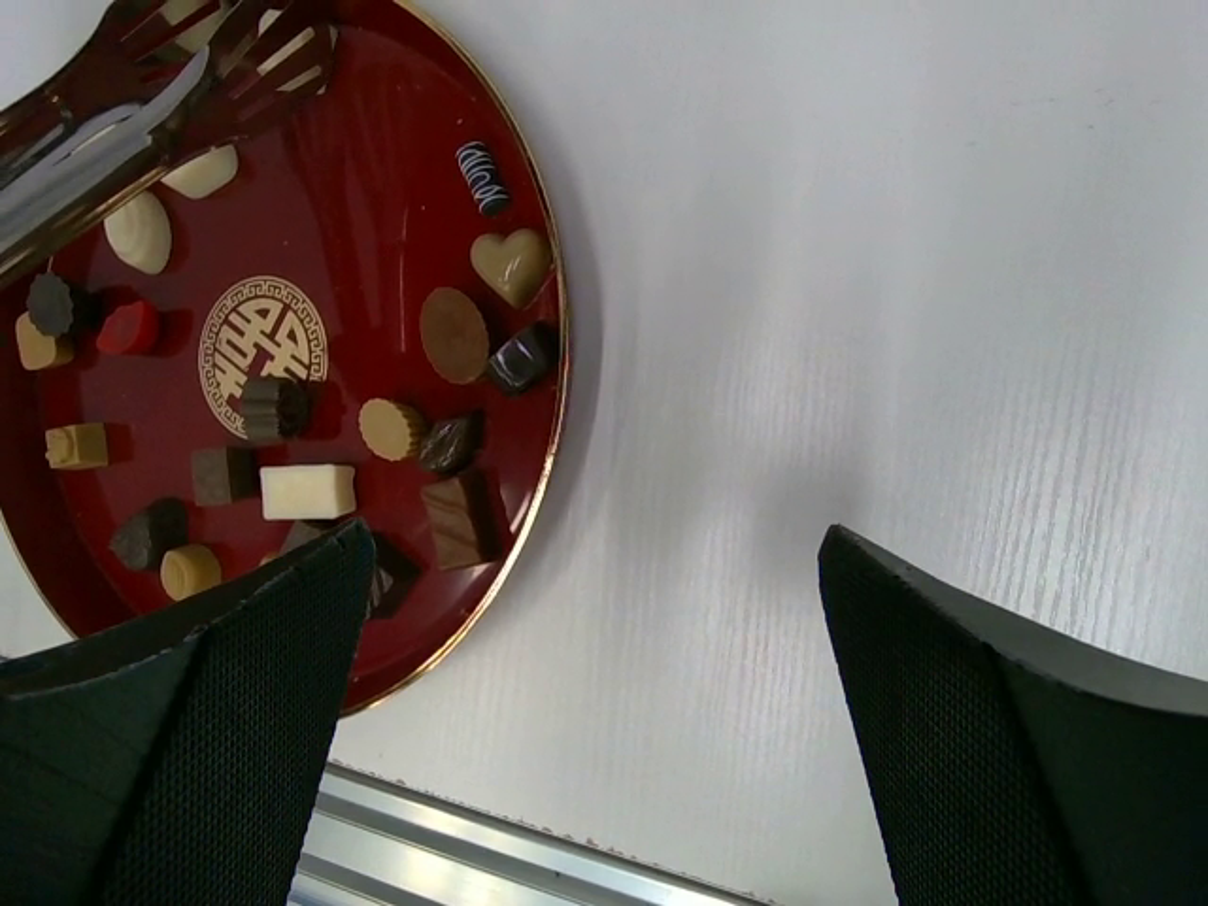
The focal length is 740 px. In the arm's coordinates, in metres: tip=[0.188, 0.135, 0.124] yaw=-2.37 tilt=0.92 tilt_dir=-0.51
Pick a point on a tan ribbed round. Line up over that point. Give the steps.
Tan ribbed round: pixel (391, 429)
Spot straight below the gripper: (715, 503)
Error right in the image ≈ -0.116 m
Error up in the image ≈ 0.025 m
Image right, in the arm's axes = (cos(yaw), sin(yaw)) = (cos(-2.37), sin(-2.37)) = (-0.717, -0.697)
Image up, in the arm's axes = (-sin(yaw), cos(yaw)) = (0.697, -0.717)
Move = error right * image right + error up * image up = -0.116 * (-0.717, -0.697) + 0.025 * (0.697, -0.717) = (0.101, 0.063) m
Target = tip + move = (0.188, 0.135) + (0.101, 0.063) = (0.289, 0.198) m
Distance to move = sqrt(0.101^2 + 0.063^2) = 0.119 m
Lined up already (within 0.02 m)? 0.119 >= 0.02, so no
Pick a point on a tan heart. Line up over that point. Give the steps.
Tan heart: pixel (514, 265)
Spot straight below the gripper: (715, 503)
Error right in the image ≈ -0.068 m
Error up in the image ≈ 0.083 m
Image right, in the arm's axes = (cos(yaw), sin(yaw)) = (cos(-2.37), sin(-2.37)) = (-0.717, -0.697)
Image up, in the arm's axes = (-sin(yaw), cos(yaw)) = (0.697, -0.717)
Move = error right * image right + error up * image up = -0.068 * (-0.717, -0.697) + 0.083 * (0.697, -0.717) = (0.107, -0.012) m
Target = tip + move = (0.188, 0.135) + (0.107, -0.012) = (0.295, 0.123) m
Distance to move = sqrt(0.107^2 + (-0.012)^2) = 0.108 m
Lined up already (within 0.02 m)? 0.108 >= 0.02, so no
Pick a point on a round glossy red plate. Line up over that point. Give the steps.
Round glossy red plate: pixel (346, 216)
Spot straight below the gripper: (715, 503)
Error right in the image ≈ -0.149 m
Error up in the image ≈ 0.111 m
Image right, in the arm's axes = (cos(yaw), sin(yaw)) = (cos(-2.37), sin(-2.37)) = (-0.717, -0.697)
Image up, in the arm's axes = (-sin(yaw), cos(yaw)) = (0.697, -0.717)
Move = error right * image right + error up * image up = -0.149 * (-0.717, -0.697) + 0.111 * (0.697, -0.717) = (0.184, 0.024) m
Target = tip + move = (0.188, 0.135) + (0.184, 0.024) = (0.372, 0.159) m
Distance to move = sqrt(0.184^2 + 0.024^2) = 0.186 m
Lined up already (within 0.02 m)? 0.186 >= 0.02, so no
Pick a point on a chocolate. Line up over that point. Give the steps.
Chocolate: pixel (157, 529)
Spot straight below the gripper: (715, 503)
Error right in the image ≈ -0.241 m
Error up in the image ≈ -0.018 m
Image right, in the arm's axes = (cos(yaw), sin(yaw)) = (cos(-2.37), sin(-2.37)) = (-0.717, -0.697)
Image up, in the arm's axes = (-sin(yaw), cos(yaw)) = (0.697, -0.717)
Move = error right * image right + error up * image up = -0.241 * (-0.717, -0.697) + (-0.018) * (0.697, -0.717) = (0.160, 0.181) m
Target = tip + move = (0.188, 0.135) + (0.160, 0.181) = (0.348, 0.316) m
Distance to move = sqrt(0.160^2 + 0.181^2) = 0.242 m
Lined up already (within 0.02 m)? 0.242 >= 0.02, so no
